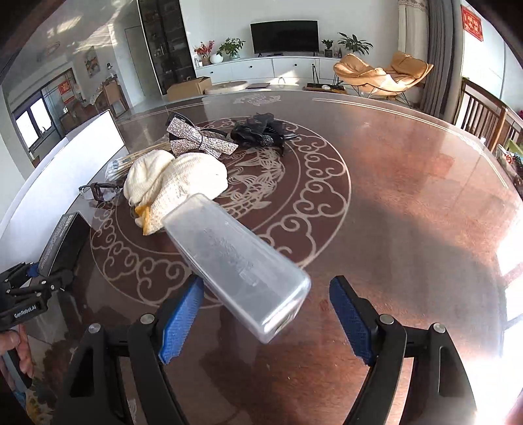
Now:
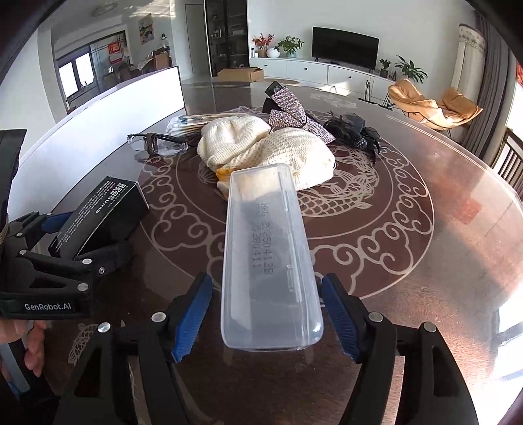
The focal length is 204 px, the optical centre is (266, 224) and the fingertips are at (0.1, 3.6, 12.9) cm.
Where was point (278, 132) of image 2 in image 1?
[173, 162]
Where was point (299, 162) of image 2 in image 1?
[185, 187]
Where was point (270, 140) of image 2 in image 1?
[165, 172]
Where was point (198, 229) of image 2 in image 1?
[131, 259]
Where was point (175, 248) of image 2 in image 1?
[117, 278]
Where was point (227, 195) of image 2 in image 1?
[143, 228]
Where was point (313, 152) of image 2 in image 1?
[194, 174]
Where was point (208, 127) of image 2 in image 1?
[129, 169]
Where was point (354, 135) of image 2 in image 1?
[257, 136]
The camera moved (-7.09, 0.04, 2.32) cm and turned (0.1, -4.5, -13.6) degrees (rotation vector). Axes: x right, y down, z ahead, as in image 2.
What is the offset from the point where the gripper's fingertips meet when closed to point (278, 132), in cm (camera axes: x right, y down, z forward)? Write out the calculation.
Same point in image 1: (173, 162)
Lens distortion: too large to triangulate
Estimated depth ≈ 15.9 cm
Right of the camera ≈ 1.1 cm
Down from the camera ≈ -7.7 cm
From the fingertips = (right, down, depth) − fingertips = (1.1, -7.7, 15.9) − (0.1, 3.6, 12.9) = (1.0, -11.3, 3.0) cm
Would closing now pinch that exact spot? no
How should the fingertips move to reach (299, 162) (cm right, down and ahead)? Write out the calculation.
Same point in image 1: (185, 187)
Lens distortion: too large to triangulate
Estimated depth ≈ 14.3 cm
Right of the camera ≈ 2.5 cm
Down from the camera ≈ -4.5 cm
From the fingertips = (right, down, depth) − fingertips = (2.5, -4.5, 14.3) − (0.1, 3.6, 12.9) = (2.4, -8.1, 1.4) cm
Would closing now pinch that exact spot? no
